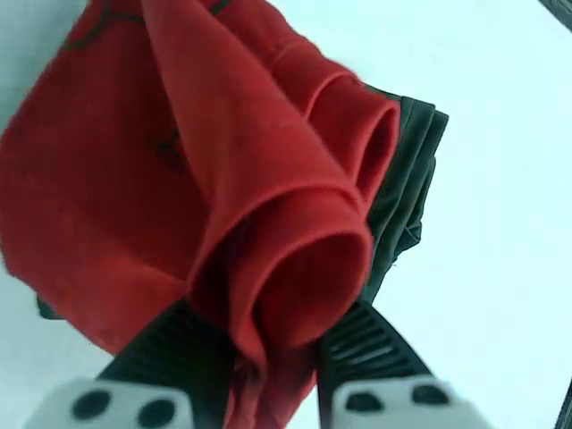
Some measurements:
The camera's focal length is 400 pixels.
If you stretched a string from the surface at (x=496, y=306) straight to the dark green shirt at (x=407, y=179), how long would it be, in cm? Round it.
Straight-line distance, the surface at (x=496, y=306) to the dark green shirt at (x=407, y=179): 16 centimetres.
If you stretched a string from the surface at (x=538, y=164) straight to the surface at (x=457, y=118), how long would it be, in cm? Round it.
Straight-line distance, the surface at (x=538, y=164) to the surface at (x=457, y=118): 9 centimetres.
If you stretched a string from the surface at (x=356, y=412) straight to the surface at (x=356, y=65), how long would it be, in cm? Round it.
Straight-line distance, the surface at (x=356, y=412) to the surface at (x=356, y=65): 22 centimetres.
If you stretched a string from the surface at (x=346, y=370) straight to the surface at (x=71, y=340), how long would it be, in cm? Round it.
Straight-line distance, the surface at (x=346, y=370) to the surface at (x=71, y=340): 18 centimetres.
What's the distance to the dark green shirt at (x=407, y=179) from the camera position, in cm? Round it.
The picture puts the dark green shirt at (x=407, y=179) at a depth of 21 centimetres.
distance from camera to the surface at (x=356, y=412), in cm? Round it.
The surface at (x=356, y=412) sits 7 centimetres from the camera.
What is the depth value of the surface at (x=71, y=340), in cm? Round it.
In this image, the depth of the surface at (x=71, y=340) is roughly 21 centimetres.
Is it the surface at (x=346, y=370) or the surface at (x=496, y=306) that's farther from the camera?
Between the surface at (x=346, y=370) and the surface at (x=496, y=306), the one lying at greater depth is the surface at (x=496, y=306).
